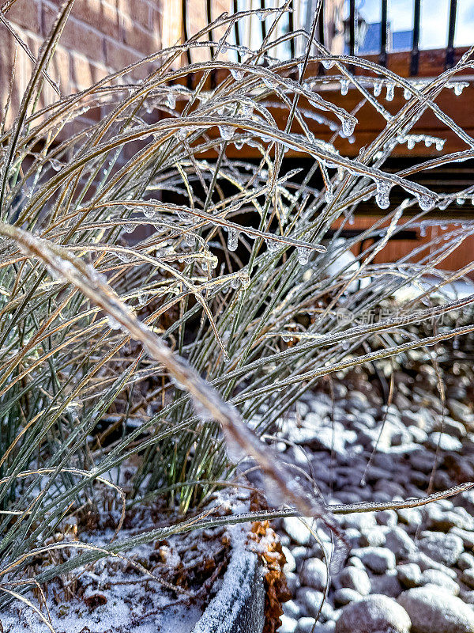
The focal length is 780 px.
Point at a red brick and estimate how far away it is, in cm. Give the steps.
Pixel: (85, 72)
Opposite edges: (70, 68), (106, 76)
Apparent size = sqrt((106 - 70)^2 + (76 - 68)^2) = 37 px
Actual size ≈ 14.0 cm
Depth = focal length * actual size / apparent size = 780 * 14.0 / 37 = 295.1 cm
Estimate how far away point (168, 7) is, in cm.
369.1
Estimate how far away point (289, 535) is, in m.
2.293
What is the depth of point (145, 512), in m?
1.880
